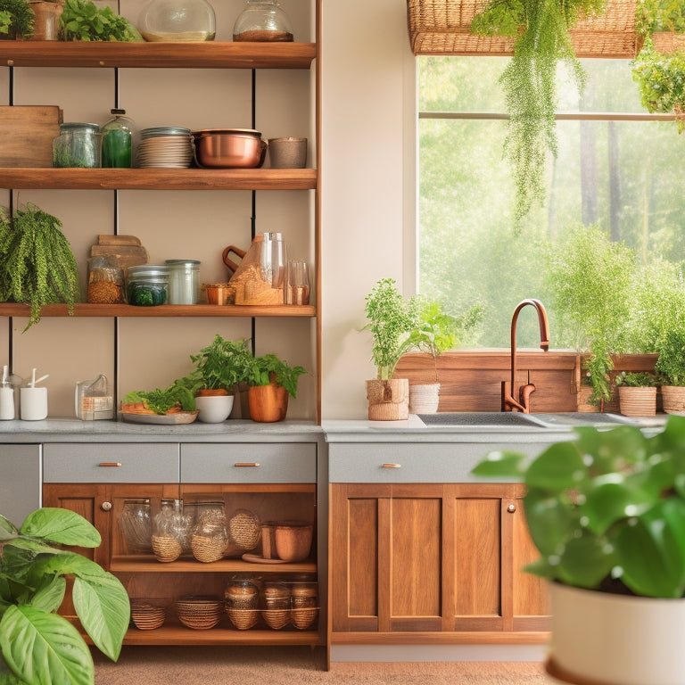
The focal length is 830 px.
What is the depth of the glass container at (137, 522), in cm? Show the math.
Opposite edges: (137, 498), (137, 553)
Actual size ≈ 21.1 cm
Apparent size = 553 - 498 = 55 px
Depth = focal length * actual size / apparent size = 830 * 21.1 / 55 = 318.4 cm
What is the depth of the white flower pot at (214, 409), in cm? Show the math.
Opposite edges: (196, 408), (232, 408)
Actual size ≈ 15.1 cm
Apparent size = 232 - 196 = 36 px
Depth = focal length * actual size / apparent size = 830 * 15.1 / 36 = 348.1 cm
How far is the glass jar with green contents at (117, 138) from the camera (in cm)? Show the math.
Opposite edges: (117, 108), (117, 168)
Actual size ≈ 25.6 cm
Apparent size = 168 - 108 = 60 px
Depth = focal length * actual size / apparent size = 830 * 25.6 / 60 = 354.1 cm
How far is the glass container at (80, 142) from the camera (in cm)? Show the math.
Opposite edges: (52, 145), (101, 145)
Actual size ≈ 20.4 cm
Apparent size = 101 - 52 = 49 px
Depth = focal length * actual size / apparent size = 830 * 20.4 / 49 = 345.6 cm
